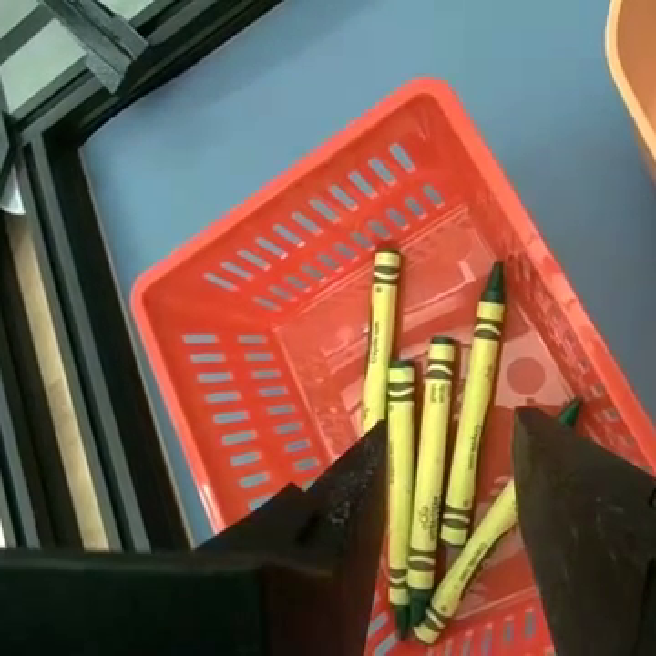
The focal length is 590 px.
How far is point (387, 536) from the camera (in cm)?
20.0
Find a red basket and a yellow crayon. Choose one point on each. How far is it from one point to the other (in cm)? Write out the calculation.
Red basket: pixel (252, 301), depth ≈ 20.8 cm
Yellow crayon: pixel (491, 308), depth ≈ 18.8 cm
Offset across the image ≈ 8.0 cm
Depth offset = 20.8 - 18.8 = 2.0 cm
Distance = sqrt(offset across the image^2 + depth offset^2) = sqrt(8.0^2 + 2.0^2) = 8.2 cm
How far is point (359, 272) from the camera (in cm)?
21.4
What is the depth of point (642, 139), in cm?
13.1
